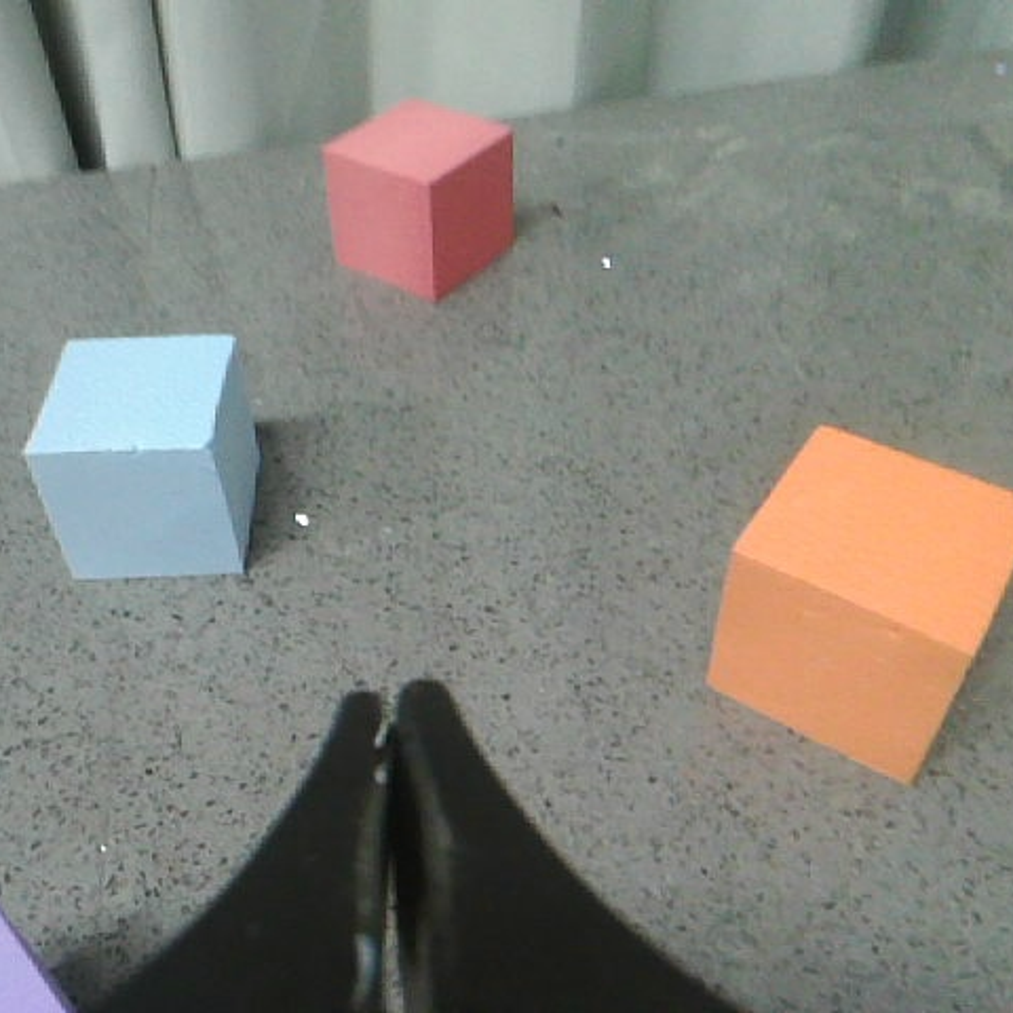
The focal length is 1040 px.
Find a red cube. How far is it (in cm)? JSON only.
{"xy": [418, 195], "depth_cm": 43.4}
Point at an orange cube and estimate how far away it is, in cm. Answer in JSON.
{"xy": [868, 598], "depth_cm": 25.5}
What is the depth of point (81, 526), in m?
0.344
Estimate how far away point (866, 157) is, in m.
0.529
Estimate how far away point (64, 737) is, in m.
0.317
